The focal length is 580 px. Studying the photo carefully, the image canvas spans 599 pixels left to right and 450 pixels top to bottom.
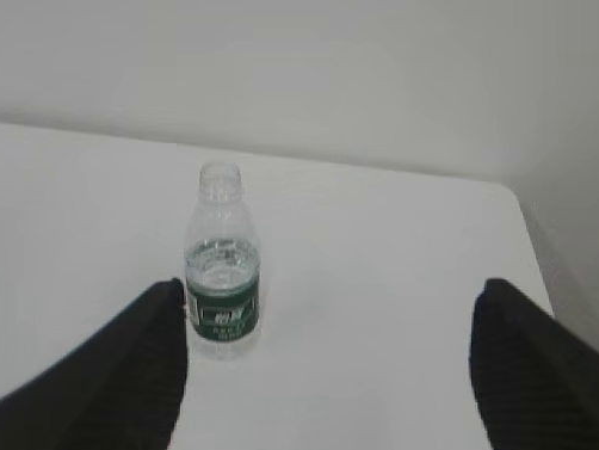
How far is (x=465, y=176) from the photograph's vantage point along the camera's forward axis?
0.736 meters

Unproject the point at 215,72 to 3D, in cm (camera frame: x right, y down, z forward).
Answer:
(-9.9, -18.0, 68.5)

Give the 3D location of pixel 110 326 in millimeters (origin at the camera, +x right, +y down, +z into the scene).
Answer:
(-31, 17, 101)

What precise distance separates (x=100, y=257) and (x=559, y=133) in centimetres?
52.6

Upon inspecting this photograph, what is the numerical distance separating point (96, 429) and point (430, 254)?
569 mm

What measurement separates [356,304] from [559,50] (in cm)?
34.9

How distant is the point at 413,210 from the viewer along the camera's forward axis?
2.239 ft

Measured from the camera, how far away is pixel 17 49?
702 mm

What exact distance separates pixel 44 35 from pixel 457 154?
50.9 cm

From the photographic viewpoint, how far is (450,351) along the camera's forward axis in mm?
529

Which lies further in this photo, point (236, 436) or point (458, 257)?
point (458, 257)

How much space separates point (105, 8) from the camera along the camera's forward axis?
651mm

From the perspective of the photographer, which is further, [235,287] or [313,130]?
[313,130]

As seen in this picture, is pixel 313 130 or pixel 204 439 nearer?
pixel 204 439

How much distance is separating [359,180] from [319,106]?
104 millimetres

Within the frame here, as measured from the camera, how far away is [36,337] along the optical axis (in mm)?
518

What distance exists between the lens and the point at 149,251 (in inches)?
23.73

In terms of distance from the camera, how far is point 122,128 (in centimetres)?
76.1

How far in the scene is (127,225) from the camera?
0.630 meters

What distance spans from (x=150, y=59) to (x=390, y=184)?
1.059ft

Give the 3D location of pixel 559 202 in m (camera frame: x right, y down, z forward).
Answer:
(0.334, -0.029, 0.740)
